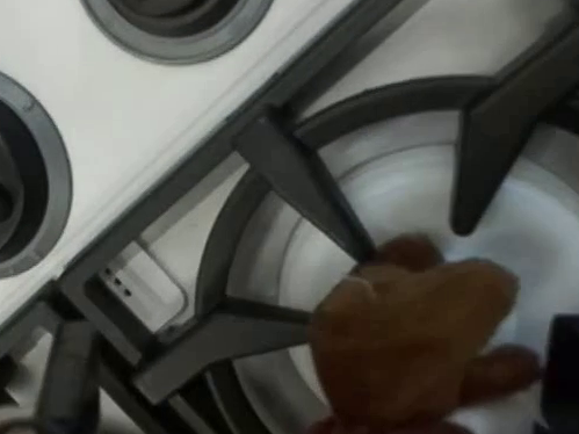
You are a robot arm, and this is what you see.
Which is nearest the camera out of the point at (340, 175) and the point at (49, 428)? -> The point at (49, 428)
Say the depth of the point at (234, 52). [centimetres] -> Approximately 19.2cm
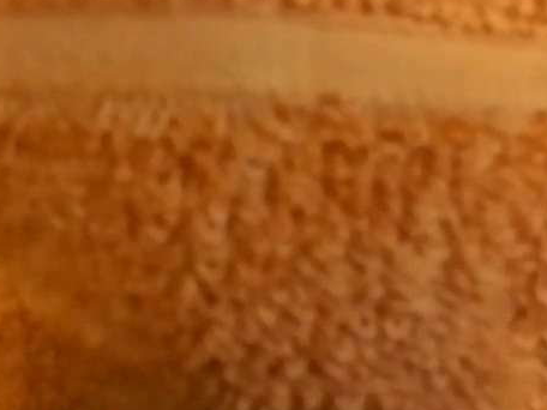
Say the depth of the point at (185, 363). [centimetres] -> Approximately 11.4cm
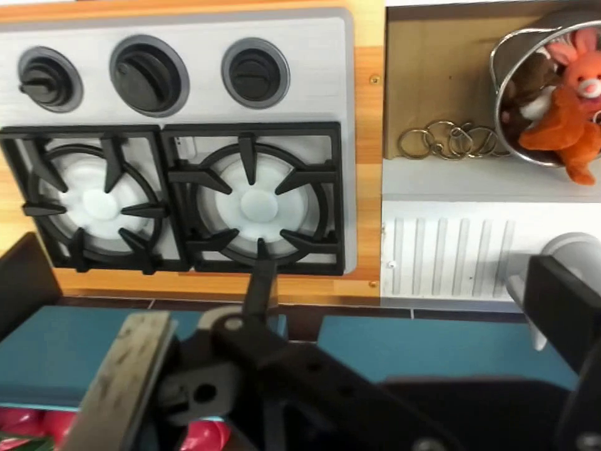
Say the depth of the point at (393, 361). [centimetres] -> Approximately 36.5cm
